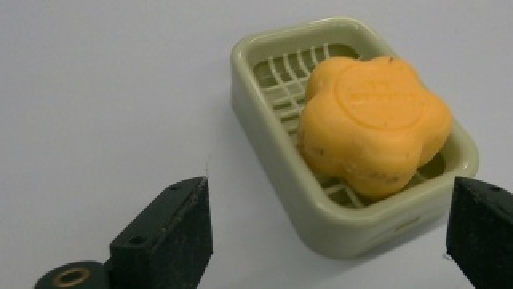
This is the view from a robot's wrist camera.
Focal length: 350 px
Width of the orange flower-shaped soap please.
Around 6.1 centimeters, I'd say.
